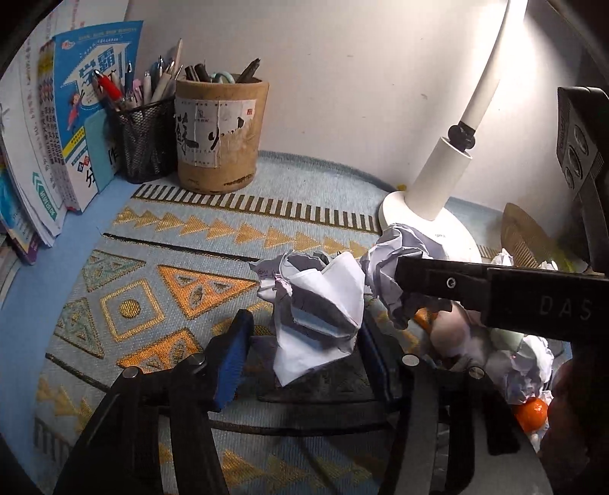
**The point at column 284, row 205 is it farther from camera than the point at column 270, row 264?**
yep

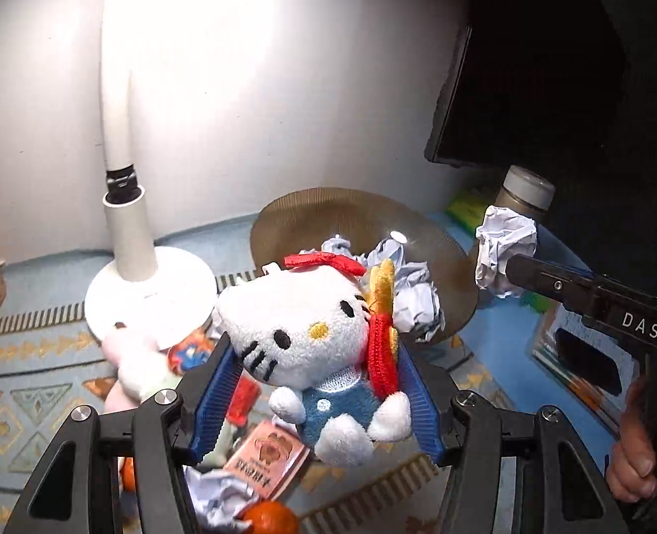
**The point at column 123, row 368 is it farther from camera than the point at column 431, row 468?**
nope

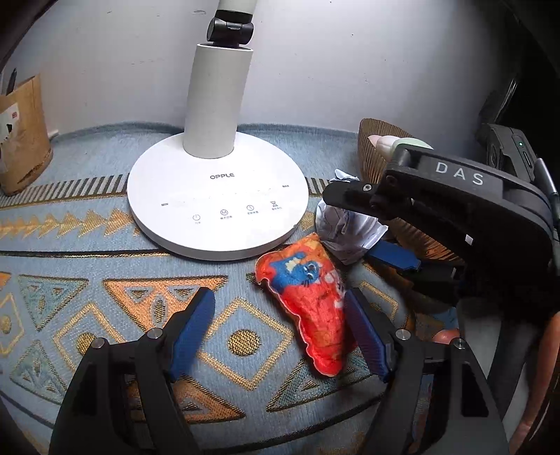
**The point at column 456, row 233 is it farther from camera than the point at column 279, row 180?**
nope

